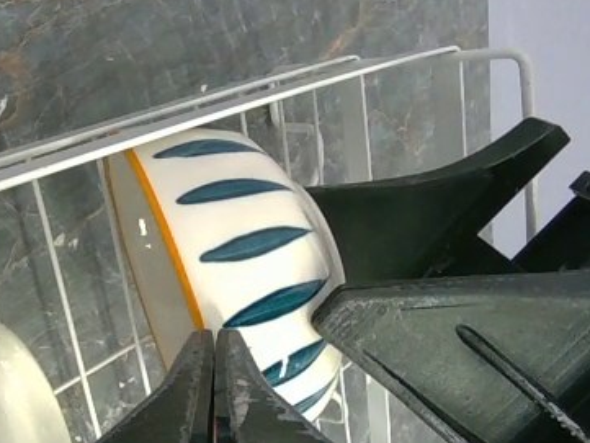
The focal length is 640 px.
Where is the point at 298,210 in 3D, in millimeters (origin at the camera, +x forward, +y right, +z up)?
(171, 0, 3)

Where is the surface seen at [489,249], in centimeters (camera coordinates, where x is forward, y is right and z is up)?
(25.2, 7.3, -1.1)

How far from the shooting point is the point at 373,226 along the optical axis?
0.771 ft

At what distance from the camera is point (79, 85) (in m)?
0.265

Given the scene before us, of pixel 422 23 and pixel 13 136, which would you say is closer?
pixel 13 136

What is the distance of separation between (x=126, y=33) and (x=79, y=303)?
12.2 cm

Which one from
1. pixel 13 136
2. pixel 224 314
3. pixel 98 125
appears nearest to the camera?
pixel 224 314

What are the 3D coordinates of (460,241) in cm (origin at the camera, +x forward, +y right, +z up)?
(25.4, 6.3, -0.8)

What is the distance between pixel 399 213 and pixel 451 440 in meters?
0.093

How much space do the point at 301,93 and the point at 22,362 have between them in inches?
10.98

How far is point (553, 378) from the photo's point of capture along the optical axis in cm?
17.3

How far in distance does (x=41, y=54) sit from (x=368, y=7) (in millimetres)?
255

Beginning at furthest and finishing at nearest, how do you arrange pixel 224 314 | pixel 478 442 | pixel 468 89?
pixel 468 89 > pixel 478 442 > pixel 224 314

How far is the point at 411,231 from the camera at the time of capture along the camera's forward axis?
0.797 ft

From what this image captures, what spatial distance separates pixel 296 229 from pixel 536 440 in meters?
0.088

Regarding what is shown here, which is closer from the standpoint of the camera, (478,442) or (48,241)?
(478,442)

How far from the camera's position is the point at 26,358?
0.469 feet

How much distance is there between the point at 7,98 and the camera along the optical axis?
0.239 metres

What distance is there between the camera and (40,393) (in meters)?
0.145

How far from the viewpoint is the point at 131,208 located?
0.568ft

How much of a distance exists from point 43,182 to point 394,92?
294mm

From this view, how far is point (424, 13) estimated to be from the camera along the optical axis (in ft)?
1.656

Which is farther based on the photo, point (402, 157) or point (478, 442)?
point (402, 157)
